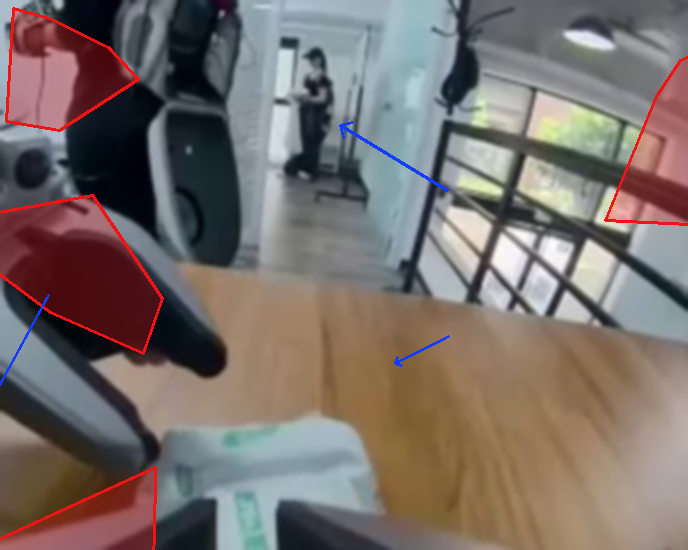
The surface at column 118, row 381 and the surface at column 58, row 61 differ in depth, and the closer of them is the surface at column 118, row 381.
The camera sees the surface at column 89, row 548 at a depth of 6.0 cm.
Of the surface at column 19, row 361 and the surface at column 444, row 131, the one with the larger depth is the surface at column 444, row 131.
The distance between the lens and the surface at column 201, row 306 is 18.4 cm.
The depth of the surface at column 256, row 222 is 258.8 cm.
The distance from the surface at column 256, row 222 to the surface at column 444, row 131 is 131.5 cm.
